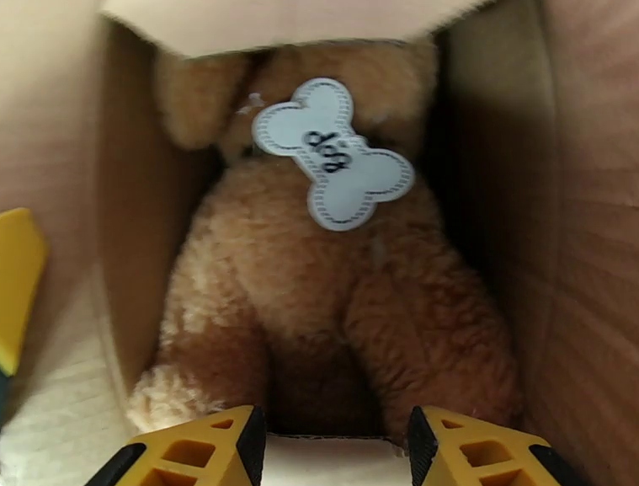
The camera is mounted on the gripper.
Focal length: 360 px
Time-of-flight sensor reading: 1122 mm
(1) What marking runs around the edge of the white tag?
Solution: A dark dashed line, like stitching, runs just inside its edge.
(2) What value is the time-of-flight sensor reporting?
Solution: 1122 mm
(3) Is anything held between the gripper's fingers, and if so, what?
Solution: No, the gripper's fingers are open with nothing held between them.
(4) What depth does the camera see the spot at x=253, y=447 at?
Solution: 3.1 inches.
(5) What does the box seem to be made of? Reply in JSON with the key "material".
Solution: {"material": "cardboard"}
